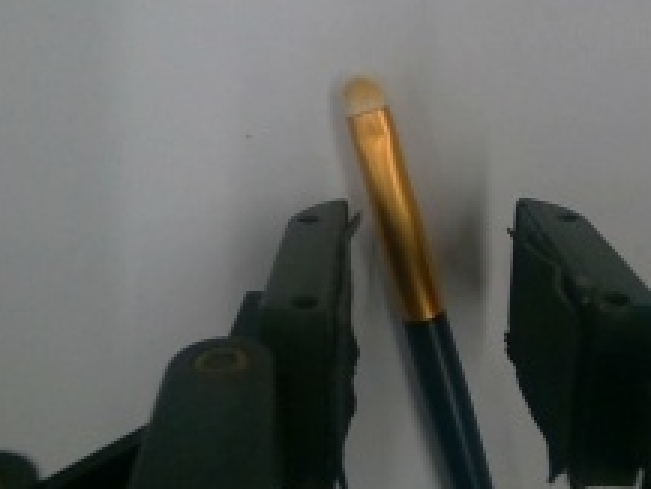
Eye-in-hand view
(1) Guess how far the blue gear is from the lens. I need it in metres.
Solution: Not in frame.
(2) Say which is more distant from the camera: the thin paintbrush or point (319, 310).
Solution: The thin paintbrush.
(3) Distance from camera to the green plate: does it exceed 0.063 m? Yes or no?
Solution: Can't see any green plate.
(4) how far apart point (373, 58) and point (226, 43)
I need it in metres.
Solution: 0.023 m.
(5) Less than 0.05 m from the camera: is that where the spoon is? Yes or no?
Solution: Not in frame.
